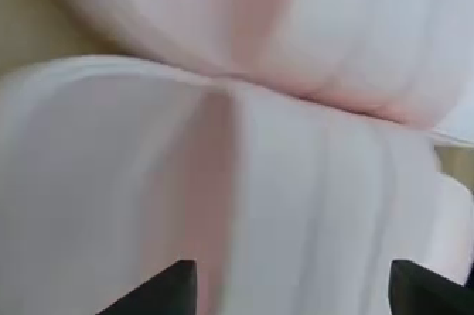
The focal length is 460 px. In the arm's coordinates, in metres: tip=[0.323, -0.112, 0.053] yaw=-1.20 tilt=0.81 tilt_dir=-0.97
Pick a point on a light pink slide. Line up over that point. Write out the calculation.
Light pink slide: at (132, 165)
Going straight down, the gripper lands at: (275, 277)
Gap right in the image: about -0.022 m
Gap up in the image: about 0.028 m
Image right, in the arm's axes = (cos(yaw), sin(yaw)) = (cos(-1.20), sin(-1.20)) = (0.362, -0.932)
Image up, in the arm's axes = (-sin(yaw), cos(yaw)) = (0.932, 0.362)
Move = gap right * image right + gap up * image up = -0.022 * (0.362, -0.932) + 0.028 * (0.932, 0.362) = (0.018, 0.031) m
New position = tip + move = (0.323, -0.112) + (0.018, 0.031) = (0.341, -0.081) m
Length of the move = sqrt(0.018^2 + 0.031^2) = 0.036 m
Lined up before the move (within 0.02 m)? 0.036 >= 0.02, so no
